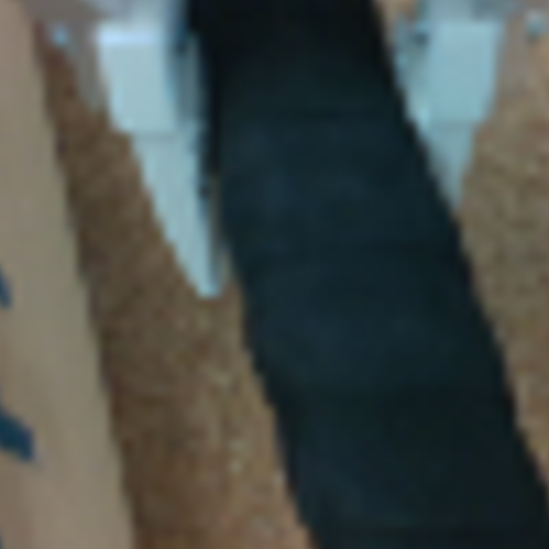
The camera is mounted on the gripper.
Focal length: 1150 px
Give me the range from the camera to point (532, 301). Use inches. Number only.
11.4
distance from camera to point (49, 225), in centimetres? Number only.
26.5
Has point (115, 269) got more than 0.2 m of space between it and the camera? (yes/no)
yes
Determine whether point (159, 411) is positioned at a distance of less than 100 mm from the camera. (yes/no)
no
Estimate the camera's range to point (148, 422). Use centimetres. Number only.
29.5
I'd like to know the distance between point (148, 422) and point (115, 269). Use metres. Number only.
0.043
